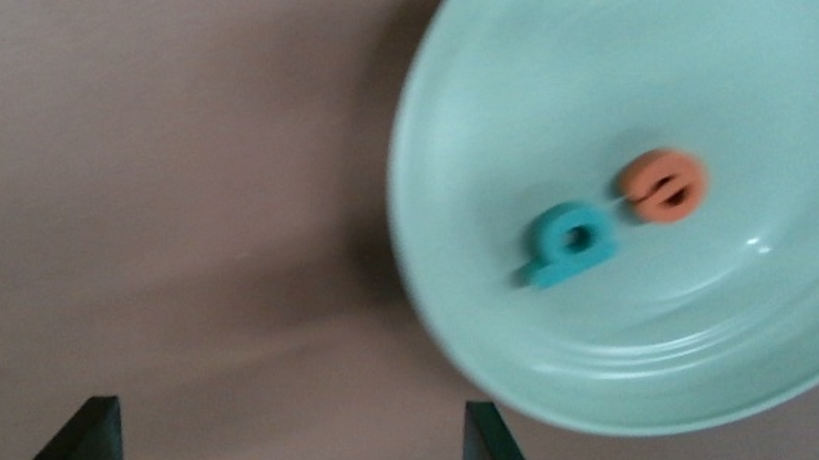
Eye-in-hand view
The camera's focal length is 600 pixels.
Lining the jaws up with the green plate @ column 701, row 13 requires a translation of 12.6 cm right and 11.5 cm up.
Moving straight along its axis, the tool tip reaches the level of the green plate @ column 701, row 13 after 3.4 cm.
